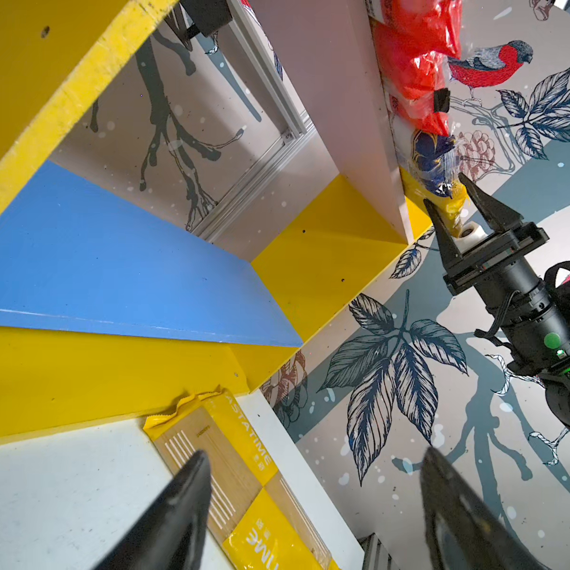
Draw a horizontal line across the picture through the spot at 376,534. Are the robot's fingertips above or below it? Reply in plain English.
In the picture, the robot's fingertips are above the spot at 376,534.

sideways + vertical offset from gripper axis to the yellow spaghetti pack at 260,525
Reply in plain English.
It's 6.1 cm left and 32.8 cm down.

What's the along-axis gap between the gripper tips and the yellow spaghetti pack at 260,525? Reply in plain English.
Approx. 15.7 cm.

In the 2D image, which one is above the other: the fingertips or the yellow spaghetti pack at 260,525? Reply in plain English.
The fingertips appear above the yellow spaghetti pack at 260,525 in the 2D image.

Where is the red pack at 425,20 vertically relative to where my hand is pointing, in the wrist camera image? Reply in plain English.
12.3 cm up relative to the gripper axis.

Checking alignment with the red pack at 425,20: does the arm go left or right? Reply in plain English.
Right!

